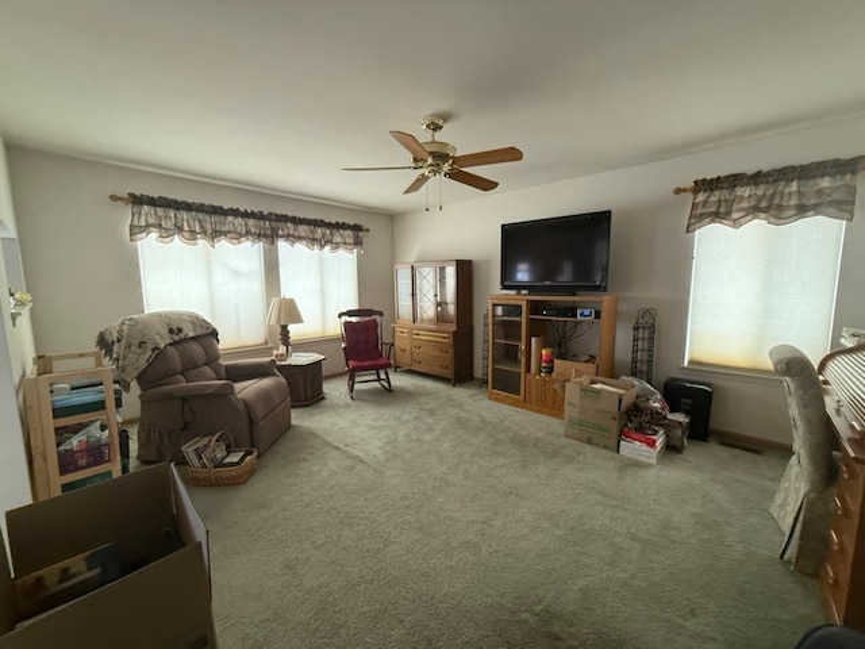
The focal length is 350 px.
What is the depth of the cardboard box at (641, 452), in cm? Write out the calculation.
Edges: (619, 449), (661, 456)
True size ≈ 32.7 cm
Size in pixels = √((661 - 619)² + (456 - 449)²) = 43 px
Depth = focal length × true size / size in pixels = 350 × 32.7 / 43 = 266.2 cm
